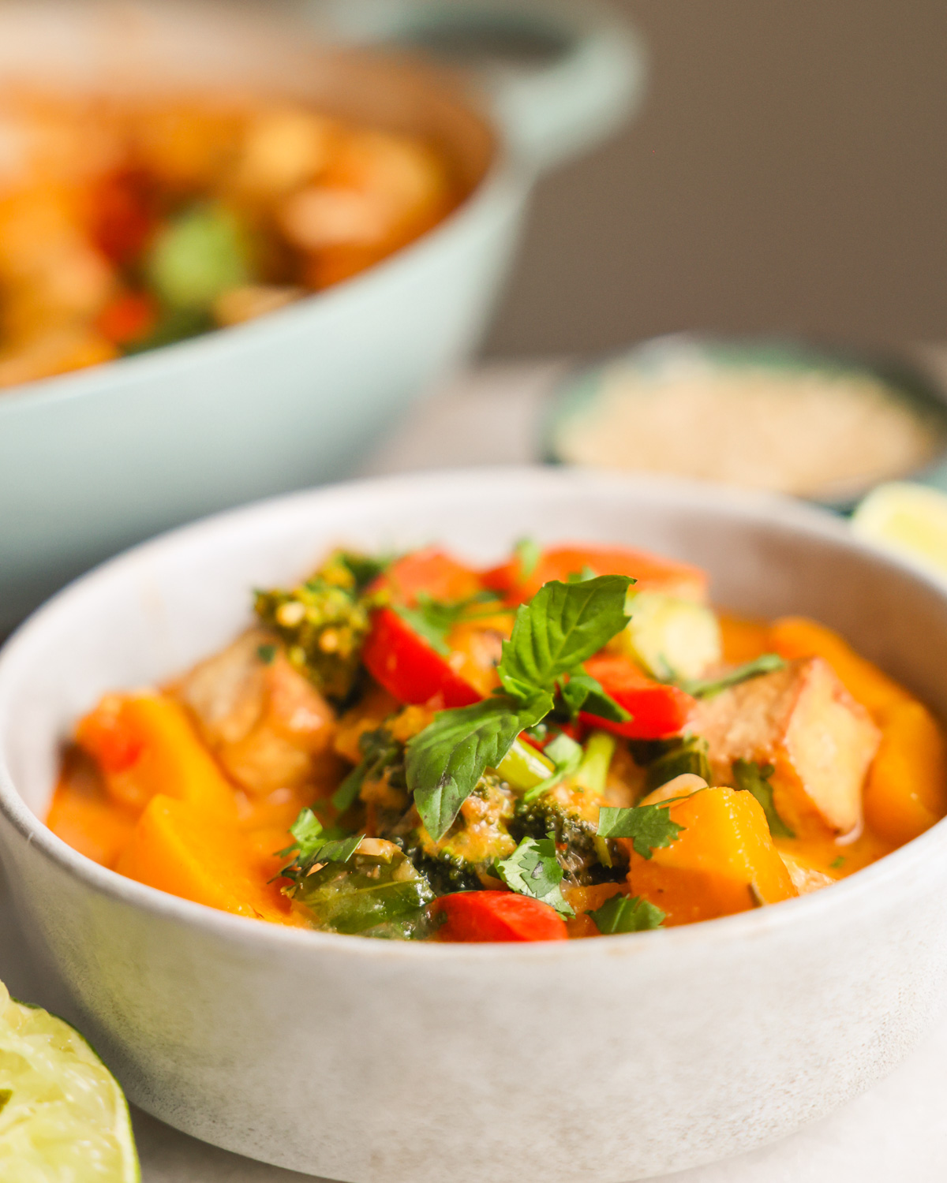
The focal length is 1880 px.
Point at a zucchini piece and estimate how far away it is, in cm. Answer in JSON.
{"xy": [670, 636], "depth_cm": 32.7}
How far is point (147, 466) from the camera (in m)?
0.371
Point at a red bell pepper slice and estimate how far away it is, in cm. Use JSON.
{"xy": [599, 565], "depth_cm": 34.4}
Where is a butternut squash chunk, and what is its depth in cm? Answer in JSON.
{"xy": [199, 860], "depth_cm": 28.7}
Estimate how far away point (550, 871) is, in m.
0.280
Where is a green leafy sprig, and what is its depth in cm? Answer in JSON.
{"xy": [520, 698], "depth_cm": 29.3}
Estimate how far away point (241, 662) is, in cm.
33.6
